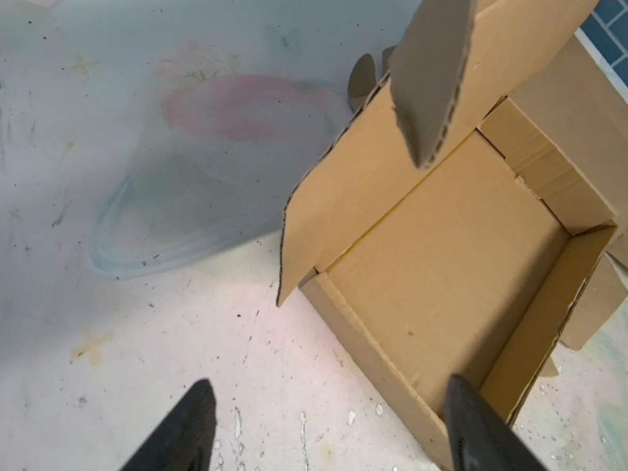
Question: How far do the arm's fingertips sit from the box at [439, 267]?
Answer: roughly 263mm

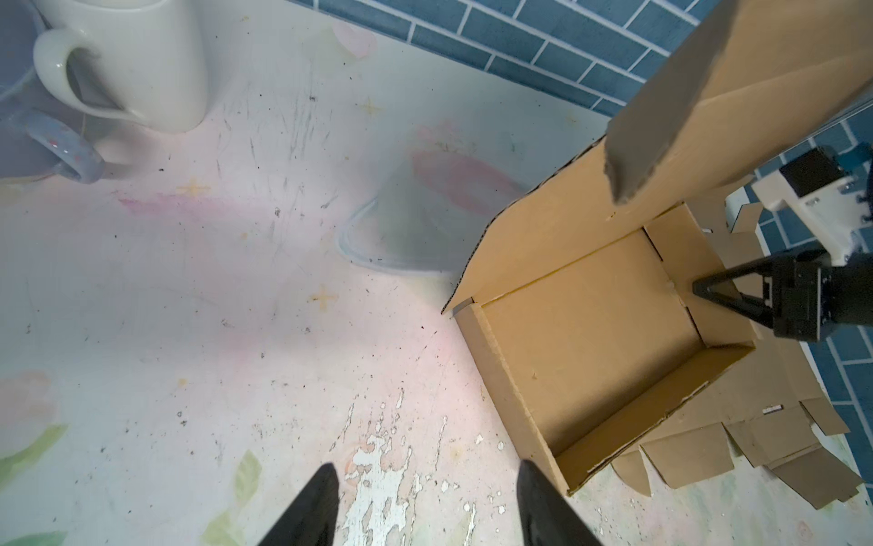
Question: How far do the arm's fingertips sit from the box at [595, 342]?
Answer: roughly 314mm

